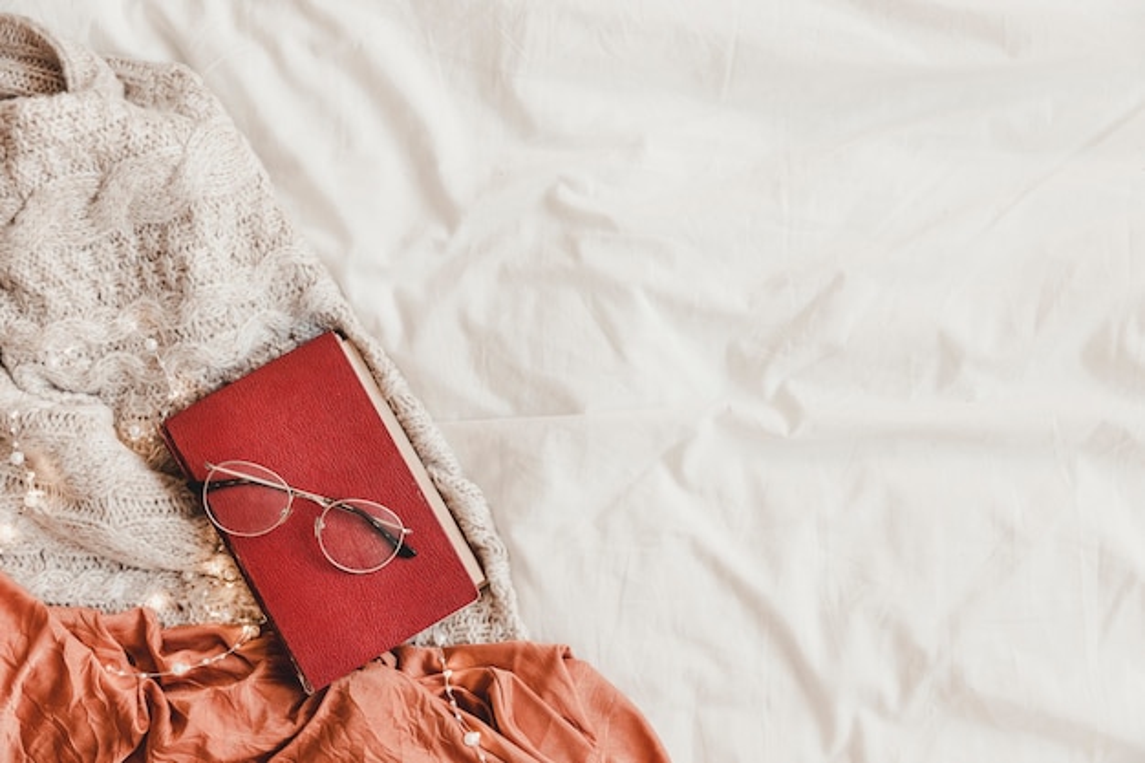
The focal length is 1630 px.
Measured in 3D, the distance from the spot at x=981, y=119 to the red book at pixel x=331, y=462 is 17 inches.
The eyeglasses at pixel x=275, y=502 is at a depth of 38 inches.
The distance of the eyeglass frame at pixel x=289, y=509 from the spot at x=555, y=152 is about 11 inches.
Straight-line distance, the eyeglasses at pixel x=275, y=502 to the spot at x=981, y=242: 18 inches.
